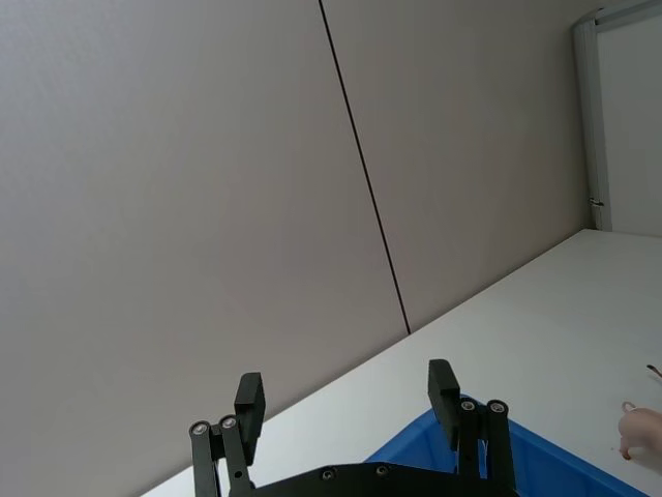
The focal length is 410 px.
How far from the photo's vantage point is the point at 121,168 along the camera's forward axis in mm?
412

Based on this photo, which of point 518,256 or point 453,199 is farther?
point 518,256

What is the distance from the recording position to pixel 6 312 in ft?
1.266

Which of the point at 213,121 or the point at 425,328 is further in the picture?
the point at 425,328

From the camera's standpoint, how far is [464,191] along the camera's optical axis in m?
0.619

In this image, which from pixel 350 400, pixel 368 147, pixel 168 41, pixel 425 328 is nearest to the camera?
pixel 168 41

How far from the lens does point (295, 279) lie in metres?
0.516

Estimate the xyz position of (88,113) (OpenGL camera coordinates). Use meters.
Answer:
(-0.238, 0.126, -0.393)

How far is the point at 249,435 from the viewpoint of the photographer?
15.1 cm

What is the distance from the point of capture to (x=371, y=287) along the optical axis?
1.873 feet

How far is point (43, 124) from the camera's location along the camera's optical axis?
37.9 centimetres

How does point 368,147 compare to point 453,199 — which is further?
point 453,199

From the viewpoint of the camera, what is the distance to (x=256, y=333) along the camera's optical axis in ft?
1.653

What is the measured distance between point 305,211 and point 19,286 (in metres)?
0.305

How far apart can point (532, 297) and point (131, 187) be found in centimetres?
54.8

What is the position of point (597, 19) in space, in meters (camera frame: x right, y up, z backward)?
(0.396, 0.334, -0.604)

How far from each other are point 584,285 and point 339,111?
0.434 metres

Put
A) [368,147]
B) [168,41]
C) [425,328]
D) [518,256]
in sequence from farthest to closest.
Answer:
1. [518,256]
2. [425,328]
3. [368,147]
4. [168,41]

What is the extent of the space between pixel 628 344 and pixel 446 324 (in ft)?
0.706

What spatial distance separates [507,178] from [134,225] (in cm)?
54.5

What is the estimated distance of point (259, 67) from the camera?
0.459 metres

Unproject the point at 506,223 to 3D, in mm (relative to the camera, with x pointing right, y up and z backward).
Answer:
(286, 32, -669)

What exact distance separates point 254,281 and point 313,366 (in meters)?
0.148
